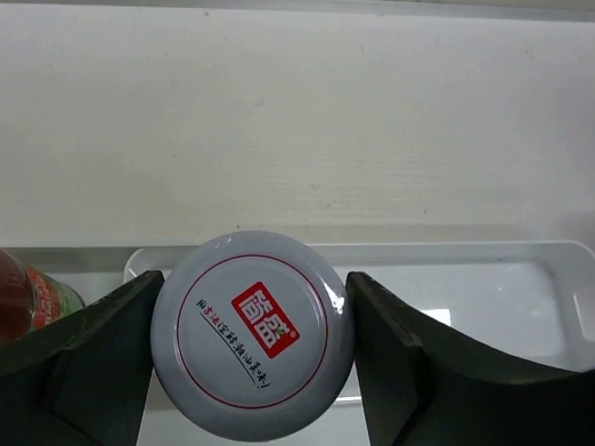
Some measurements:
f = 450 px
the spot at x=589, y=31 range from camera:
0.38 meters
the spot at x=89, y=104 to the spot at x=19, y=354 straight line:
0.25 meters
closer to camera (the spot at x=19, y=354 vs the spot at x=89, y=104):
the spot at x=19, y=354
